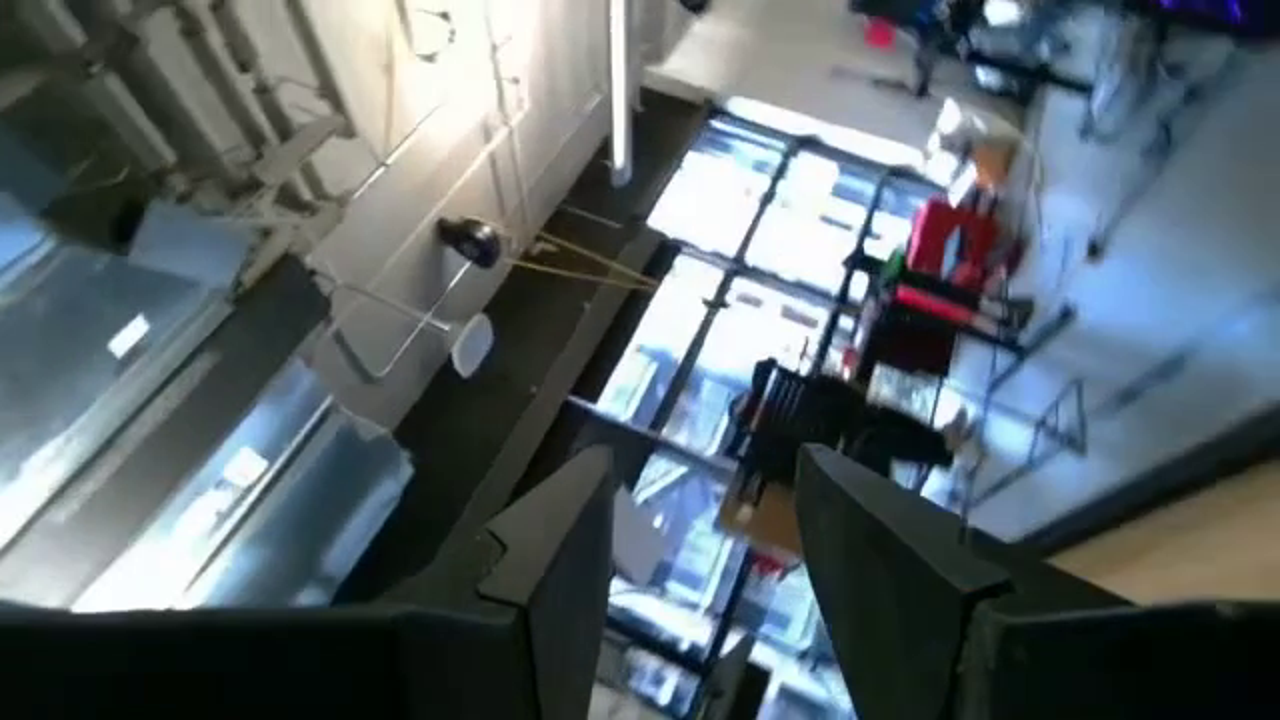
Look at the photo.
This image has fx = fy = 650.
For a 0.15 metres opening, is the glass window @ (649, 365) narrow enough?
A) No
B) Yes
A)
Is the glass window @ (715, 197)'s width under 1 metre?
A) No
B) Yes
B)
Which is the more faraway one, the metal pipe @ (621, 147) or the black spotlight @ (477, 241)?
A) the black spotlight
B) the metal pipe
B)
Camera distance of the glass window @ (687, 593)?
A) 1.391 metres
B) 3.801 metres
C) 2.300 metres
B)
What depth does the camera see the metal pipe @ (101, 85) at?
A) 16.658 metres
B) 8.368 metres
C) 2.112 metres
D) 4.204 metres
C)
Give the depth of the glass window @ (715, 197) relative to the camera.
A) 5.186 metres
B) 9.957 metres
A)
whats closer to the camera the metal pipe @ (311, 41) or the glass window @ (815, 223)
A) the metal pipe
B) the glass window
A)
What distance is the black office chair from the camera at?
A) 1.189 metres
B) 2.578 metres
B)
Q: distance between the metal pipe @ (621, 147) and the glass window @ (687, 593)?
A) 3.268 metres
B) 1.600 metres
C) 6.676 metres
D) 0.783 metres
A)
